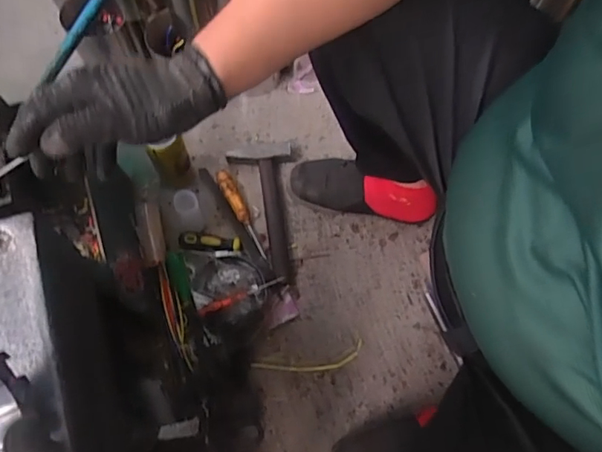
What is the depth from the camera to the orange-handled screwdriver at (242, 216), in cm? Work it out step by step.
Edge pixels: (217, 172), (267, 259)
Real size parallel to the image plane ≈ 18.4 cm
Apparent size = √((267 - 217)² + (259 - 172)²) = 100 px
Focal length ≈ 490 px
Depth = focal length · real size / apparent size = 490 · 18.4 / 100 = 90.2 cm
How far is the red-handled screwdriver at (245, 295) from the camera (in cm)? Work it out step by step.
Edge pixels: (198, 312), (285, 278)
Real size parallel to the image plane ≈ 15.2 cm
Apparent size = √((285 - 198)² + (312 - 278)²) = 93 px
Depth = focal length · real size / apparent size = 490 · 15.2 / 93 = 80.1 cm
